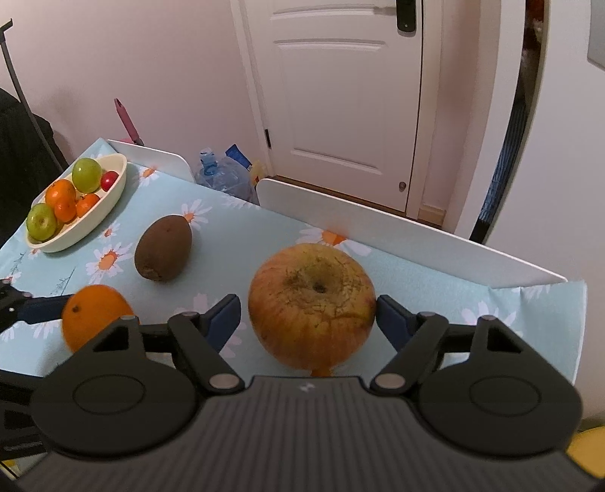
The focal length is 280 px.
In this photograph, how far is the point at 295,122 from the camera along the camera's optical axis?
126.6 cm

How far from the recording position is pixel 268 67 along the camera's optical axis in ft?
3.642

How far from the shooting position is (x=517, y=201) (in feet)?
0.629

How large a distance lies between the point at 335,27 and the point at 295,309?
1079 millimetres

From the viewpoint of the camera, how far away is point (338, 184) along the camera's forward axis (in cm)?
140.8

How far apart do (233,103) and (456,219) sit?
4.069 ft

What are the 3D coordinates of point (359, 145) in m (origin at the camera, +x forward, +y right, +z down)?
(1.171, 0.234, -0.380)

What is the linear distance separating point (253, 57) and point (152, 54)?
0.493 metres

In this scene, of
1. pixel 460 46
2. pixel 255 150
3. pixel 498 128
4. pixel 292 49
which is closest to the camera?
pixel 498 128

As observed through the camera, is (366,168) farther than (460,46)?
Yes

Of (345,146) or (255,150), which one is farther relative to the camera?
(255,150)

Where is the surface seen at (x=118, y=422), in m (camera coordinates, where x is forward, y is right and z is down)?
(0.036, -0.036, 0.037)

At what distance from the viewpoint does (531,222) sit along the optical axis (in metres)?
0.193

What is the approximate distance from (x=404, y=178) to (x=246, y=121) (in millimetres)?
819

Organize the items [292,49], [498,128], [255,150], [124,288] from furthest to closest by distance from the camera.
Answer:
[255,150], [292,49], [124,288], [498,128]

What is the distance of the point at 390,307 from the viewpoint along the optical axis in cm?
11.4

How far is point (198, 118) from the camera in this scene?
1082 millimetres

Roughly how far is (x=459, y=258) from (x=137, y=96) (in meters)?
1.071

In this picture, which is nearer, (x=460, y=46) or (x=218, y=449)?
(x=218, y=449)

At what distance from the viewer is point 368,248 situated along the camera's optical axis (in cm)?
21.8

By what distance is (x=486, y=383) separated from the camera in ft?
0.159

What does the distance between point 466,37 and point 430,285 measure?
0.891 m

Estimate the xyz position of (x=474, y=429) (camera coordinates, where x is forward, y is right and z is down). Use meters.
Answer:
(0.036, 0.032, 0.037)
